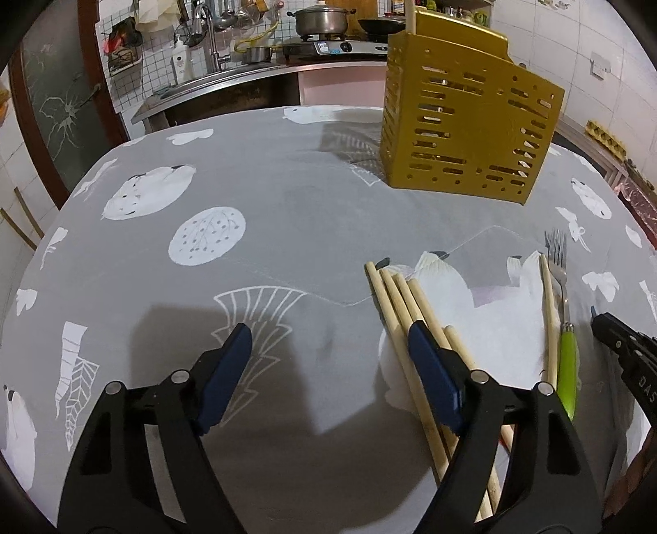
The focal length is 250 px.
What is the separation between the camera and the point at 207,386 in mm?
65

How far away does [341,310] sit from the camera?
0.134m

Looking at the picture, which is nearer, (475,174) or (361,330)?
(361,330)

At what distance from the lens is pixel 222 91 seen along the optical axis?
2.334ft

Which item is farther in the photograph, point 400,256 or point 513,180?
point 513,180

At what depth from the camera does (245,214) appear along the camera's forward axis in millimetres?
182

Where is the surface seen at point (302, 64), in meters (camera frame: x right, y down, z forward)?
(-0.097, -0.738, 0.738)

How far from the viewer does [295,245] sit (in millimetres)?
163

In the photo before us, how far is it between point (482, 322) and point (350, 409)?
0.089 metres

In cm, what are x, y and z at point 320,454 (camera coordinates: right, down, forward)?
(-0.3, 8.4, 8.7)

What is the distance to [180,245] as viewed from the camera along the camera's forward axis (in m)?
0.164

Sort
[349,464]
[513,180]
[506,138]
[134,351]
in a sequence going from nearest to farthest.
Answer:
1. [349,464]
2. [134,351]
3. [506,138]
4. [513,180]

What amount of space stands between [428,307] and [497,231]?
101 millimetres

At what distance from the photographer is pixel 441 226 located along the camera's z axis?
17.4 cm

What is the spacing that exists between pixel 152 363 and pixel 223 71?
49.75 inches

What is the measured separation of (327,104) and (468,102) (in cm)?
97.9

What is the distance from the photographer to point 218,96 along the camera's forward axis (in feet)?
2.361

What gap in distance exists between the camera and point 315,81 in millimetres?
824

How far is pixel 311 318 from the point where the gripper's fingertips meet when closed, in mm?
10

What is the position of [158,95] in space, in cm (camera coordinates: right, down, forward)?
(-77.1, -75.5, 76.7)

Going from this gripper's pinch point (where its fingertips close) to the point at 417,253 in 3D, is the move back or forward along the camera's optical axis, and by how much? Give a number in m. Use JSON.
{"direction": "forward", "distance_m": 0.027}

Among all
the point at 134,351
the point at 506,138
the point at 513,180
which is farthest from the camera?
the point at 513,180

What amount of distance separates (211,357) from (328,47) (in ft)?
3.711

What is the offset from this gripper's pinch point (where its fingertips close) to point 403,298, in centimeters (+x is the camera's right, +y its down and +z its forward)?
(4.2, -1.4, 0.7)

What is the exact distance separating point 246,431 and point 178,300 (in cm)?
8.8

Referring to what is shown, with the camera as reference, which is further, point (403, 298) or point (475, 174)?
point (475, 174)

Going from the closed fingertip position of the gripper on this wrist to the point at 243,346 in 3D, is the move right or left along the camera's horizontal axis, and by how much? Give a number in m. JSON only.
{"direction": "left", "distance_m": 0.035}
